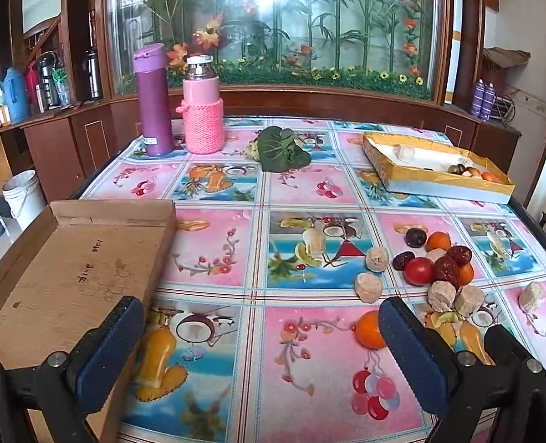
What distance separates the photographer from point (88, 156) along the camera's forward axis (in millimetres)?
1288

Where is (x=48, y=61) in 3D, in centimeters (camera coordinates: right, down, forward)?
(-137.3, -98.5, 108.1)

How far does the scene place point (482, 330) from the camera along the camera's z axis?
0.696ft

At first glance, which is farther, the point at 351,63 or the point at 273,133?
the point at 351,63

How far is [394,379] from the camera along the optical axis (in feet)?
0.609

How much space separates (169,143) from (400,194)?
1.456 ft

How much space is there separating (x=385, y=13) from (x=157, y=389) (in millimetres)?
1649

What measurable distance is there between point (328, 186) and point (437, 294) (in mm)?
244

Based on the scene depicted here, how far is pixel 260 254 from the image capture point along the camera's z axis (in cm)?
30.5

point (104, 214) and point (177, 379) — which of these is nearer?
point (177, 379)

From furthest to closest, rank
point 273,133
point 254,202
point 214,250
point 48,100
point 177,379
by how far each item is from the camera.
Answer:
point 48,100
point 273,133
point 254,202
point 214,250
point 177,379

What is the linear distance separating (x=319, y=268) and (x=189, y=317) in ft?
0.464

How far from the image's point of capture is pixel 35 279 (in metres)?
0.237

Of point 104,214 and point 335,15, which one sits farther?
point 335,15

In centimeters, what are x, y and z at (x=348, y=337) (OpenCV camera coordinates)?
(6.6, 10.0, 22.2)

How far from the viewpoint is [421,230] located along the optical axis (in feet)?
1.029

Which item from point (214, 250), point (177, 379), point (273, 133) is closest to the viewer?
point (177, 379)

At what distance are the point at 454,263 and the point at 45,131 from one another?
1.778 metres

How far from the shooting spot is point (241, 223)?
348 mm

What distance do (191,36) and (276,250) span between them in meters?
1.308

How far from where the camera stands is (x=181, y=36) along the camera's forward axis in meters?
1.128

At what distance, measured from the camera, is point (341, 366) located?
7.84 inches

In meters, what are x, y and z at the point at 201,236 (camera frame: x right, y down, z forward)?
(-0.086, 0.018, 0.326)
